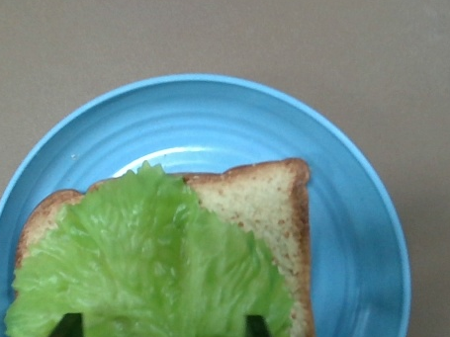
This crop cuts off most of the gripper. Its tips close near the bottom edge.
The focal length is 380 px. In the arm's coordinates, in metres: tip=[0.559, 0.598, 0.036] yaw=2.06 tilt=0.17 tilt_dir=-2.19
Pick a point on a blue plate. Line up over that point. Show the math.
Blue plate: at (200, 113)
Where the gripper would land: (168, 329)
Gap right in the picture ~ 0.014 m
Gap up in the picture ~ 0.100 m
Picture right, in the arm's axes = (cos(yaw), sin(yaw)) = (cos(2.06), sin(2.06)) = (-0.470, 0.883)
Picture up, in the arm's axes = (-sin(yaw), cos(yaw)) = (-0.883, -0.470)
Move = gap right * picture right + gap up * picture up = 0.014 * (-0.470, 0.883) + 0.100 * (-0.883, -0.470) = (-0.095, -0.035) m
Target = tip + move = (0.559, 0.598) + (-0.095, -0.035) = (0.464, 0.563) m
Distance to move = sqrt((-0.095)**2 + (-0.035)**2) = 0.101 m
Lined up already (within 0.02 m)? 0.101 >= 0.02, so no
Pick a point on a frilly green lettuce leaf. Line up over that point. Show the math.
Frilly green lettuce leaf: at (150, 271)
Where the gripper would land: (168, 329)
Gap right in the picture ~ -0.007 m
Gap up in the picture ~ 0.025 m
Picture right, in the arm's axes = (cos(yaw), sin(yaw)) = (cos(2.06), sin(2.06)) = (-0.470, 0.883)
Picture up, in the arm's axes = (-sin(yaw), cos(yaw)) = (-0.883, -0.470)
Move = gap right * picture right + gap up * picture up = -0.007 * (-0.470, 0.883) + 0.025 * (-0.883, -0.470) = (-0.019, -0.018) m
Target = tip + move = (0.559, 0.598) + (-0.019, -0.018) = (0.540, 0.580) m
Distance to move = sqrt((-0.019)**2 + (-0.018)**2) = 0.026 m
Lined up already (within 0.02 m)? 0.026 >= 0.02, so no
